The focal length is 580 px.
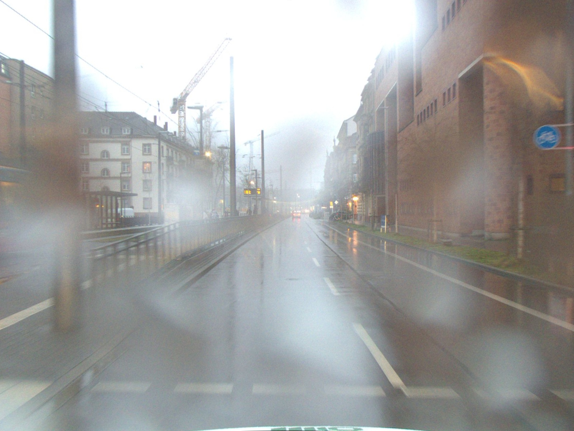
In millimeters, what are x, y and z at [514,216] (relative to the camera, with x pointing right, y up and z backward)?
(12642, -58, -32231)

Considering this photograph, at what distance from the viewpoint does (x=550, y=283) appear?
13.2 meters

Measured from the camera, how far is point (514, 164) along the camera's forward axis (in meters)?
32.2

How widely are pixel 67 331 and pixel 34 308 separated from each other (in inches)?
82.6

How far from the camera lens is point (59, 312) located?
739 centimetres

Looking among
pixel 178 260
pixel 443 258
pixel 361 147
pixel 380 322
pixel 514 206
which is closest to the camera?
pixel 380 322

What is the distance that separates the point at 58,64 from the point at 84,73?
0.36 metres

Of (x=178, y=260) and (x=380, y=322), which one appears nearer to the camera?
(x=380, y=322)

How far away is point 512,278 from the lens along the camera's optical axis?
15123mm

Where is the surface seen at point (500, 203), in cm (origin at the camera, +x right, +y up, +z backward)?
(1025, 55, -2779)

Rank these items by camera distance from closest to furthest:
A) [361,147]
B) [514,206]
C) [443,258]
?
[443,258] < [514,206] < [361,147]

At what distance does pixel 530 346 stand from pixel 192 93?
14.7m

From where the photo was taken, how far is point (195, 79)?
19309 mm

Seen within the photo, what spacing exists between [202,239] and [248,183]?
29.7m

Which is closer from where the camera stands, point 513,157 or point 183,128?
point 183,128

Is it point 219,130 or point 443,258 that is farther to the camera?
point 443,258

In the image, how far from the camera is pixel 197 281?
13053 mm

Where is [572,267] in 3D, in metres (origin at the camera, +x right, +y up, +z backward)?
(7.18, -1.25, -14.60)

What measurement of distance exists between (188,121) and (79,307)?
42.1ft

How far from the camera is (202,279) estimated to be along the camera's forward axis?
13662 millimetres

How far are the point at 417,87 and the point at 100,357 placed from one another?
137 ft

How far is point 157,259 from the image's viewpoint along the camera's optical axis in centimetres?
1172

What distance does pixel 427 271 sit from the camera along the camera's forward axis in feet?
86.0
